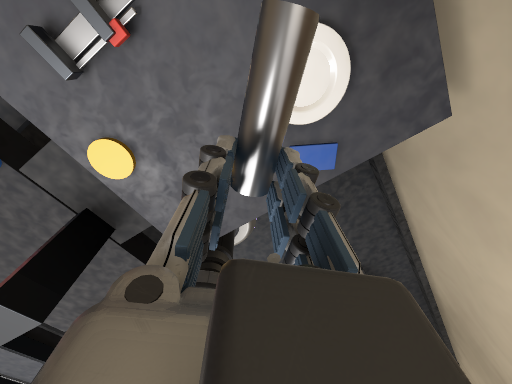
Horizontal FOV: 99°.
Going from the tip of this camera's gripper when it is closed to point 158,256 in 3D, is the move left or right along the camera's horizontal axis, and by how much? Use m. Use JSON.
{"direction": "left", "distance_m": 0.026}

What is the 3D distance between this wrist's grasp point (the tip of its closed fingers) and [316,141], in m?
0.35

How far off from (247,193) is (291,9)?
0.347 feet

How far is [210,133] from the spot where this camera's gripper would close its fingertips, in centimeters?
32.9

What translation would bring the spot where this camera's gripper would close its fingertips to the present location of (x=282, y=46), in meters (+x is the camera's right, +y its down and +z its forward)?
(0.015, -0.069, -0.038)

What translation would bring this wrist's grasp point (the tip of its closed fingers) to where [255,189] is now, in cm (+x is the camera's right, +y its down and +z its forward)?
(0.2, 0.3, 0.7)

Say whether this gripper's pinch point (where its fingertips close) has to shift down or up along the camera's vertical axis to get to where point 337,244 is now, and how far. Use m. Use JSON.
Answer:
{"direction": "down", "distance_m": 0.024}

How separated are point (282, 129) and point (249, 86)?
1.26 inches

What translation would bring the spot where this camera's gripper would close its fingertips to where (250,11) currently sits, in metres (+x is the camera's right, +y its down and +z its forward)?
(-0.007, -0.279, 0.195)

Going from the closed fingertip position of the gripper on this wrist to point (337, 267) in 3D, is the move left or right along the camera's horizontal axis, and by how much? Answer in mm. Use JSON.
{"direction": "right", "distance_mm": 30}

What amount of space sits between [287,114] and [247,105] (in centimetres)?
2.5

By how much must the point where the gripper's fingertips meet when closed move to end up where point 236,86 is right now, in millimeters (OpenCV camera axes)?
(-34, -188, 251)

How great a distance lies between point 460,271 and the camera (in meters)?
1.06

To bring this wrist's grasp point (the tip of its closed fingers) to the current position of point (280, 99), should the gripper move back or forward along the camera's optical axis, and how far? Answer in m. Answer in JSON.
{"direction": "back", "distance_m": 0.024}

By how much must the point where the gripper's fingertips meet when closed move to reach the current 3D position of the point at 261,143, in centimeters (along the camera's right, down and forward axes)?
(0.5, -2.6, -1.1)

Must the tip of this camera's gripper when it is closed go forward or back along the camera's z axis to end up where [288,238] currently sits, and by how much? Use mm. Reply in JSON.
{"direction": "back", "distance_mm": 29}

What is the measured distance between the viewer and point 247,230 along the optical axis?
108.9 centimetres

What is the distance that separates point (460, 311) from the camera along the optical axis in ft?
4.68

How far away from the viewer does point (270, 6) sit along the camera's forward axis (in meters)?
0.11

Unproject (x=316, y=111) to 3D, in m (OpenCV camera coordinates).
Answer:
(0.114, -0.152, 0.416)
